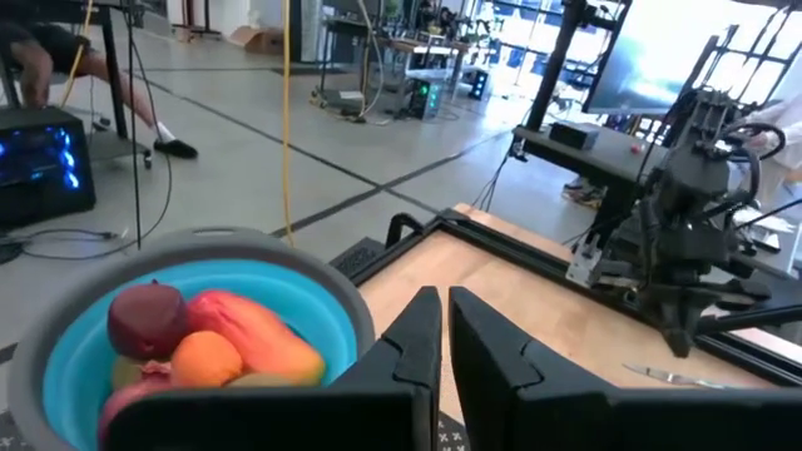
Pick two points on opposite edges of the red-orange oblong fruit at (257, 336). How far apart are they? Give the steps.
Physical span ≈ 3.8 cm
Endpoints: (242, 356), (276, 314)
Apparent span = sqrt((276 - 242)^2 + (356 - 314)^2) = 54 px
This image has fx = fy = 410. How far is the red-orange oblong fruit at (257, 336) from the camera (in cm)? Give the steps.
Distance from the camera = focal length * physical span / apparent span = 410 * 3.8 / 54 = 28.9 cm
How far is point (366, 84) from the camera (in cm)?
504.7
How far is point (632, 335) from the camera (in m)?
0.704
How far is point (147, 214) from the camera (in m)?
2.253
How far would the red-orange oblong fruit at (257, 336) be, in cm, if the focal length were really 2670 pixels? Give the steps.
Distance from the camera = focal length * physical span / apparent span = 2670 * 3.8 / 54 = 187.9 cm
